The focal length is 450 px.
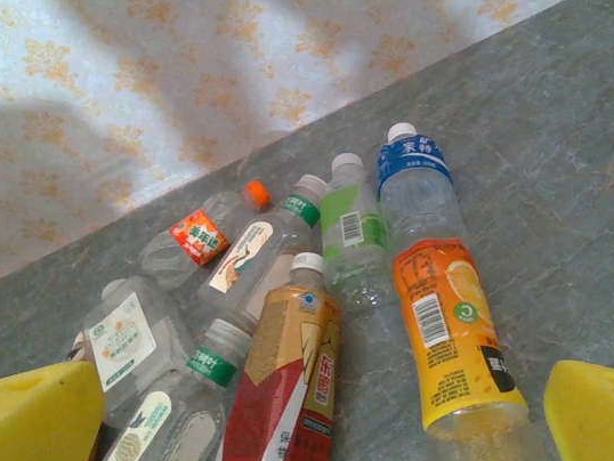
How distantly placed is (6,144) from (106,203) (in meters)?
0.144

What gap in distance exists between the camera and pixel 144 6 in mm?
474

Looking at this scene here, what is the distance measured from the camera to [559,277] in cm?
33.0

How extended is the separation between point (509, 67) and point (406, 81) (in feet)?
0.405

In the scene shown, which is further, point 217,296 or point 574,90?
point 574,90

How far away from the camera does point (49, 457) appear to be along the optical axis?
80mm

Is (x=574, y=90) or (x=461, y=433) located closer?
(x=461, y=433)

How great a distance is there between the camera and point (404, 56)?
1.796 feet

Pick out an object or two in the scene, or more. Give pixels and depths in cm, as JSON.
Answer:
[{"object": "plastic bottles", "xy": [295, 390], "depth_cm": 30.8}]

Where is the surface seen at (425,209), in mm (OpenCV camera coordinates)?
(95, -17, 354)

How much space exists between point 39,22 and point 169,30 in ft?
0.438

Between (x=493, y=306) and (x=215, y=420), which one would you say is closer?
(x=493, y=306)

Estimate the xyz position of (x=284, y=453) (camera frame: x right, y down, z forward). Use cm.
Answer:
(-1.4, 14.0, 28.5)

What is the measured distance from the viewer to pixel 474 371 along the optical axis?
0.263 metres

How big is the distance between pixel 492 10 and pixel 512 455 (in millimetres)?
482

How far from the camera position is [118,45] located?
50.0 centimetres

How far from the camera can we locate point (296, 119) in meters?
0.594

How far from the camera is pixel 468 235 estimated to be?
0.386 meters
